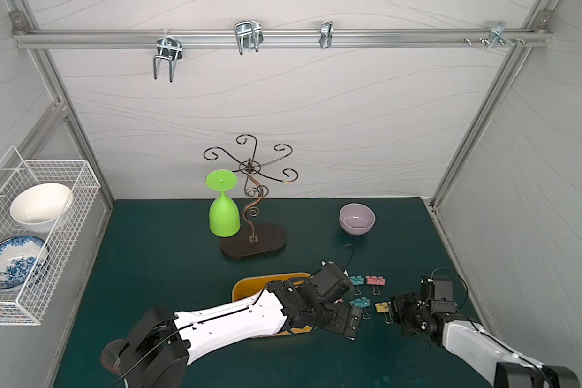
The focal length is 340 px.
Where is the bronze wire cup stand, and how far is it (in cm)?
(254, 239), 110.9 cm
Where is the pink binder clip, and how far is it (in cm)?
(375, 282), 100.7 cm
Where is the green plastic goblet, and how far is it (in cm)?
(224, 219), 88.5 cm
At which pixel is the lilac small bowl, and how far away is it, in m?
(356, 219), 1.166 m
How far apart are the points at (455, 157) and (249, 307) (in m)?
0.954
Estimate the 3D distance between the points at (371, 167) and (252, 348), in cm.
73.4
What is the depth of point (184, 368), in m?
0.437
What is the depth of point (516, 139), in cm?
90.8
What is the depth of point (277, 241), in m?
1.113
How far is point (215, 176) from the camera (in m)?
0.823
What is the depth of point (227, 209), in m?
0.877
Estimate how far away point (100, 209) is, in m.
1.224
